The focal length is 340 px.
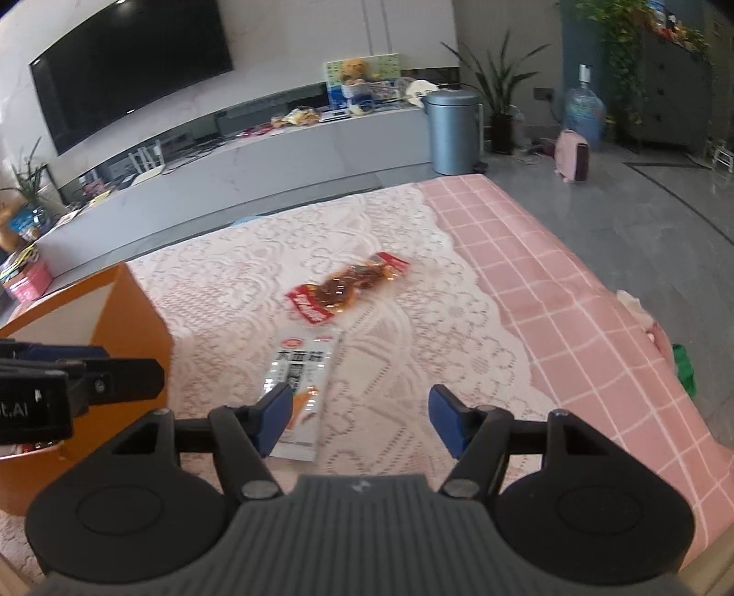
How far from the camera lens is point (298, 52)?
1.36 meters

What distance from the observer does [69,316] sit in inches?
11.44

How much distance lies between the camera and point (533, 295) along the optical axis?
12.82 inches

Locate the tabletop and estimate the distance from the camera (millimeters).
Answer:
(573, 321), 290 millimeters

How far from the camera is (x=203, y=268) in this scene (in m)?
0.46

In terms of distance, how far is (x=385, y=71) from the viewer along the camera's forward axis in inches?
58.63

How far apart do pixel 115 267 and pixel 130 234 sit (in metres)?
1.71

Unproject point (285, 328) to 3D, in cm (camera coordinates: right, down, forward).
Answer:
(-7.7, 1.9, 34.3)

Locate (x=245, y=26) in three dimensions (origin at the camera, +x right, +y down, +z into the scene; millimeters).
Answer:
(-575, -1404, 1197)

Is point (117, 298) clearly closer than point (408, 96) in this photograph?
Yes

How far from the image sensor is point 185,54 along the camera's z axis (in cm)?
115.9

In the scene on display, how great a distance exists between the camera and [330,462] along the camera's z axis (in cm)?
23.7

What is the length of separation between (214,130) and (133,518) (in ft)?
6.62

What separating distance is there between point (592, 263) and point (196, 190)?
5.770 ft

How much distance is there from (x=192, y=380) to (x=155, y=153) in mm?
1780

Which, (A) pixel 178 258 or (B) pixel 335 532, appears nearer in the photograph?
(B) pixel 335 532

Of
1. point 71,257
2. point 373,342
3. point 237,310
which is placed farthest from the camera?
point 71,257

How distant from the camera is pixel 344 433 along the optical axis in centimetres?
25.3
